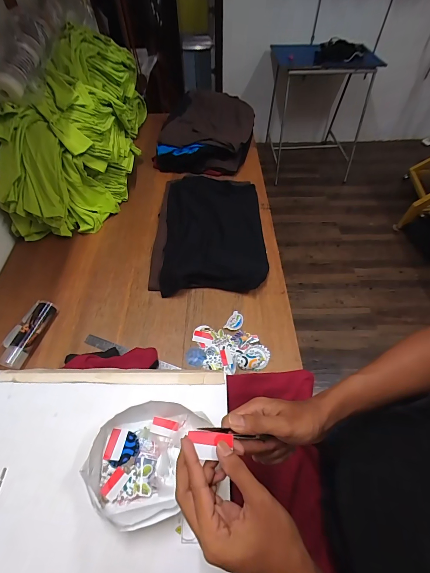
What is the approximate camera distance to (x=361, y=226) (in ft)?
7.341

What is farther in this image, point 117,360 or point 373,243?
point 373,243

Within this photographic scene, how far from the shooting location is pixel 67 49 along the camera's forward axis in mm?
981

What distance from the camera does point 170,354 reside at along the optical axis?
0.745 metres

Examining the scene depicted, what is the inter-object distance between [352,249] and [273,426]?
2043 millimetres

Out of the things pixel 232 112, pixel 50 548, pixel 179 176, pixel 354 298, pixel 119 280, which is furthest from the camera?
pixel 354 298

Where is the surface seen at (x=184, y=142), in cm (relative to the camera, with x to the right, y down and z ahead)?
(-12.3, -57.4, 113.1)

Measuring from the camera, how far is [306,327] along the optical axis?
1.682 metres

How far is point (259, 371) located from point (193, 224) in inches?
20.80

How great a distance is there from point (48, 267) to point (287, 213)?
1.854 m

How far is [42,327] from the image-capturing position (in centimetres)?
75.6

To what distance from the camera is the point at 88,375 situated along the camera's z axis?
54.6cm

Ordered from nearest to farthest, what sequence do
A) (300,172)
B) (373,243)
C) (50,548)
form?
(50,548), (373,243), (300,172)

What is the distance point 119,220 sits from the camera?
1011mm

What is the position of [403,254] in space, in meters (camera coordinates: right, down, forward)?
(1.365, -0.234, 2.057)

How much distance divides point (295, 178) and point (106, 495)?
2.675 m

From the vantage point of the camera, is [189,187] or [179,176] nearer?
[189,187]

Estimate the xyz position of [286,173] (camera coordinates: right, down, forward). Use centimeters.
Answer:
(65.0, -102.8, 257.0)

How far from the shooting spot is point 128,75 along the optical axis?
117.6 centimetres

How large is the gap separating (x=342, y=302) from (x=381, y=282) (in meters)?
0.358

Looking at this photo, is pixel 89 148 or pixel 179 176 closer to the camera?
pixel 89 148

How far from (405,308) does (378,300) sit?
0.542ft

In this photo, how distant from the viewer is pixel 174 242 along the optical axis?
0.935m
